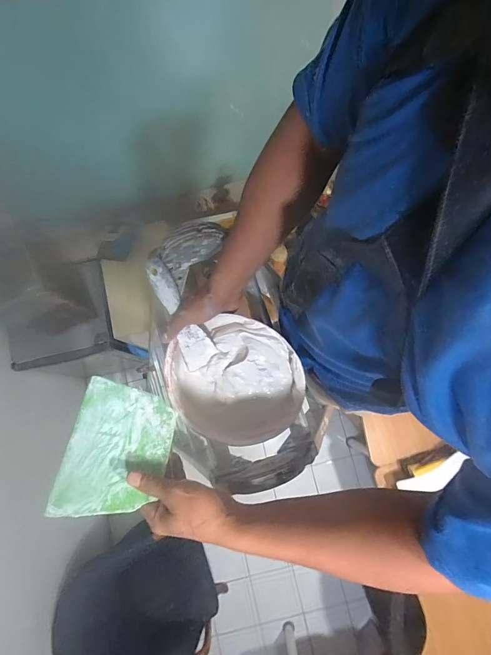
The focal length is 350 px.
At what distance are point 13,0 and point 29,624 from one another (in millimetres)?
2903

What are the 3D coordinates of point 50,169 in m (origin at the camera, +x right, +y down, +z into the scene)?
(-0.835, -0.679, 1.518)

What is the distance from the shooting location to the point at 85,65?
1.22m

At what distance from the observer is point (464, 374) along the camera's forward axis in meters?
0.24

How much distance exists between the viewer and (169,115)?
5.406 feet

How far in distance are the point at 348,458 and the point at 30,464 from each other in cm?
200.1

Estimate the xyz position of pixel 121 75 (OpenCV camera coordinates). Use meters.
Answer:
(-0.464, -0.941, 1.324)

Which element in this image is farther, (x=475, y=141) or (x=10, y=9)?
(x=10, y=9)

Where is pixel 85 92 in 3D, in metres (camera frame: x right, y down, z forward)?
(-0.602, -0.885, 1.336)

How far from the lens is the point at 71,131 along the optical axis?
4.785 ft

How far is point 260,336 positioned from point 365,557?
31.5 cm

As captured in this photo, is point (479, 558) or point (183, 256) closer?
point (479, 558)

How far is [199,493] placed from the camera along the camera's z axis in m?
0.40

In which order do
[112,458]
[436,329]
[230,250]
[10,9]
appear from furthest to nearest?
1. [10,9]
2. [230,250]
3. [112,458]
4. [436,329]

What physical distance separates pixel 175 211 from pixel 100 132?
46.5 cm

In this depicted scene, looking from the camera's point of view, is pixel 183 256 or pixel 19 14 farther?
pixel 19 14

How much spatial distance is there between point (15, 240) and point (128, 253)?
0.53 m

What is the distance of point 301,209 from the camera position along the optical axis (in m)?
0.47

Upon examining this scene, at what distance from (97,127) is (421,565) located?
70.42 inches

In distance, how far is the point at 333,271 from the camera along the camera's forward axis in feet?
1.15

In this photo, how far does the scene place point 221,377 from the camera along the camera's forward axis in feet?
1.89

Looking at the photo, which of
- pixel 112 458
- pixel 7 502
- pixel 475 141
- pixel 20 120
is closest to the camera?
pixel 475 141

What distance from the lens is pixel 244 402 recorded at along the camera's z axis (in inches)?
22.17
